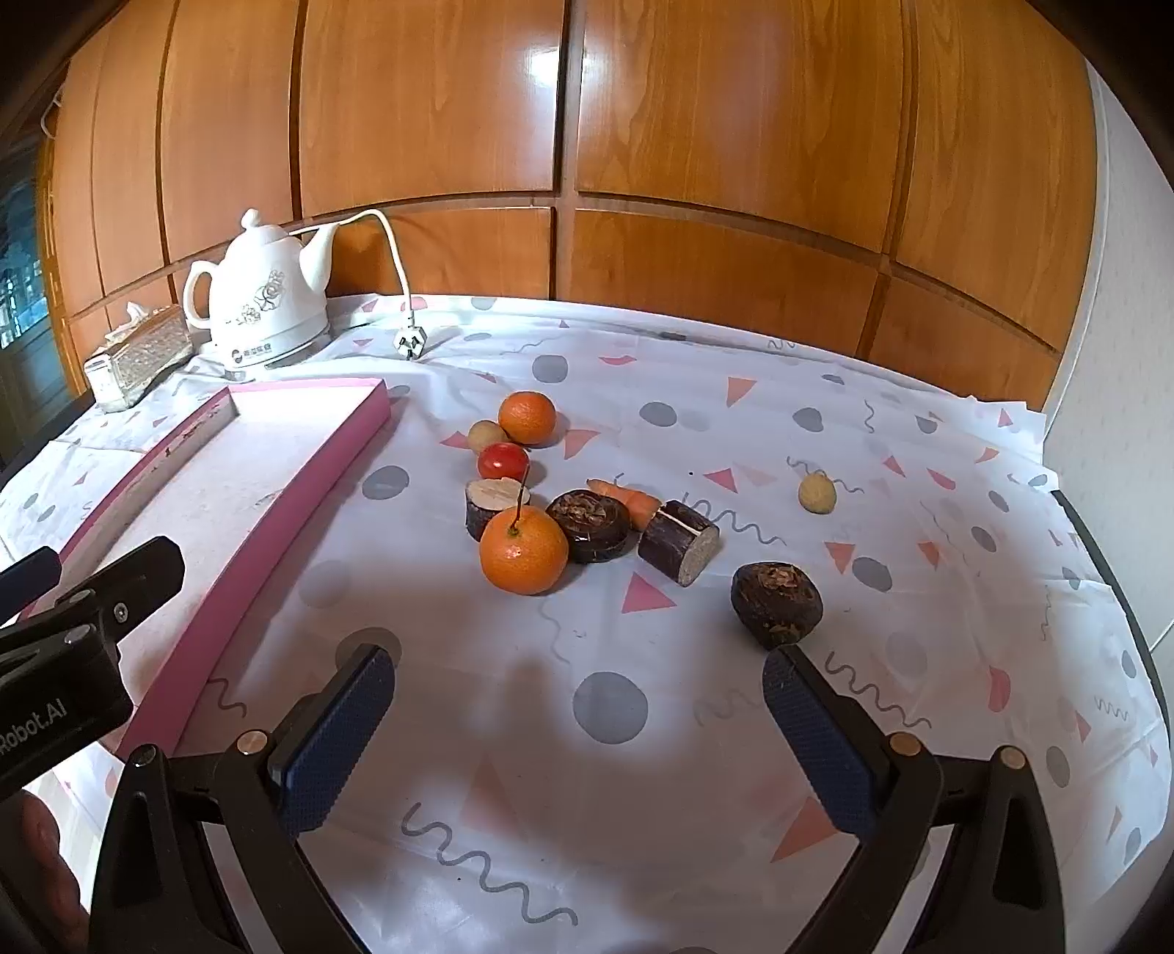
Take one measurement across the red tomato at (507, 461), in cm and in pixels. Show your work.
Physical size ≈ 3.1 cm
Edge pixels: (477, 458), (530, 464)
Size in pixels = √((530 - 477)² + (464 - 458)²) = 53 px
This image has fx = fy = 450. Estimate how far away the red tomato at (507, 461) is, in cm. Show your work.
Depth = focal length × physical size / size in pixels = 450 × 3.1 / 53 = 26.3 cm
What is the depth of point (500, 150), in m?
0.38
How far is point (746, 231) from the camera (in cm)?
40.4
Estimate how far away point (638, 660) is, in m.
0.18
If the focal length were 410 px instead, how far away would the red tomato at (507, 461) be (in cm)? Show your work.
Depth = focal length × physical size / size in pixels = 410 × 3.1 / 53 = 24.0 cm
